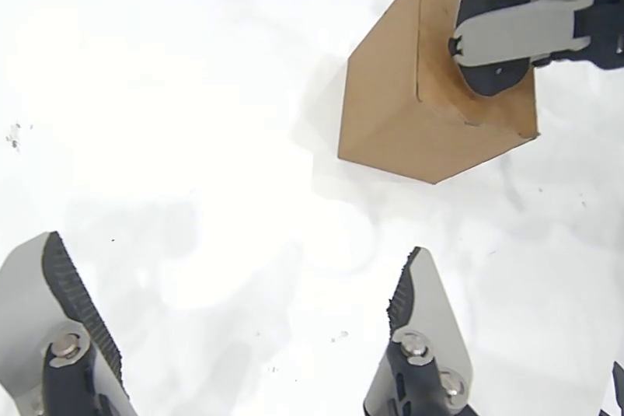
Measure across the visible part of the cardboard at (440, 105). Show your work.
True size ~ 11.2 cm
Endpoints: (361, 42), (500, 153)
Apparent size = sqrt((500 - 361)**2 + (153 - 42)**2) = 178 px
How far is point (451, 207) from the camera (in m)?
0.275
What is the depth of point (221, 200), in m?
0.226
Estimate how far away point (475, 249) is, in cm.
27.6
